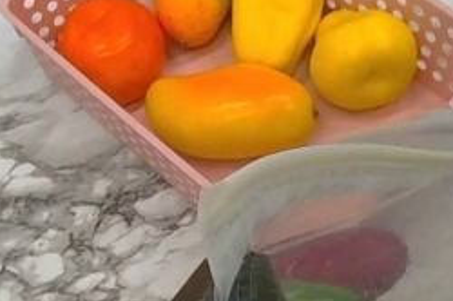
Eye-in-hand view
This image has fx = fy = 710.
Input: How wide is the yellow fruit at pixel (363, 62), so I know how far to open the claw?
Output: roughly 74mm
